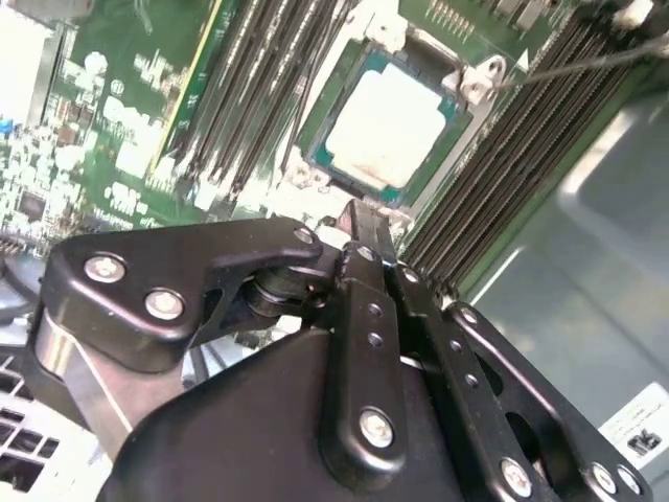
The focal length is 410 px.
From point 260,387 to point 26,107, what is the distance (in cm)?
17.5

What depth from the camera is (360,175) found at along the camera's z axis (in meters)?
0.194

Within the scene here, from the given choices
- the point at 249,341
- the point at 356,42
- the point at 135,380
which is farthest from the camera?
the point at 249,341

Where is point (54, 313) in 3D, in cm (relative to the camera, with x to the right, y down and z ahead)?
(-4.4, 1.0, 6.5)

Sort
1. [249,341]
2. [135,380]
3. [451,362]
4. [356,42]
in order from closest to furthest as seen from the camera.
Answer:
1. [135,380]
2. [451,362]
3. [356,42]
4. [249,341]

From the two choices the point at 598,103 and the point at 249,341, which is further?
the point at 249,341

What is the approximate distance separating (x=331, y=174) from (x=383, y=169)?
0.024 metres

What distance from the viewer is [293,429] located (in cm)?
6.3

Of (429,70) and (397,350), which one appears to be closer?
(397,350)

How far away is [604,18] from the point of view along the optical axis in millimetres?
163

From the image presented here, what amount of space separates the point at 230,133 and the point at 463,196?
0.116 m

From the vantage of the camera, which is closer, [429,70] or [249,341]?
[429,70]

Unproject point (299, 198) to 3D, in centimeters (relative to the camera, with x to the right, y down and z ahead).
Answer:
(-1.6, -2.5, 20.3)

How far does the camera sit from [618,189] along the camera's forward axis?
0.177m

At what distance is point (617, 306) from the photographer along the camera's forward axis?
0.152 metres

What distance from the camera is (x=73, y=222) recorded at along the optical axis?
0.675 ft

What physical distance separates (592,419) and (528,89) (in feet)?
0.453

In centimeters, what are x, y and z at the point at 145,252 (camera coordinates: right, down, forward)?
(-3.5, 0.1, 7.7)

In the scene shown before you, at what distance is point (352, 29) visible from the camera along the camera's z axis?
170mm

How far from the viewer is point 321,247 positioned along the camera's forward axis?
0.114 m

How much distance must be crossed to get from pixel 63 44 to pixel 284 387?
0.591ft

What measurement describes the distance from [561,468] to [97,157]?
210mm

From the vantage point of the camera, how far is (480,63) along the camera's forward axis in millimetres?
179
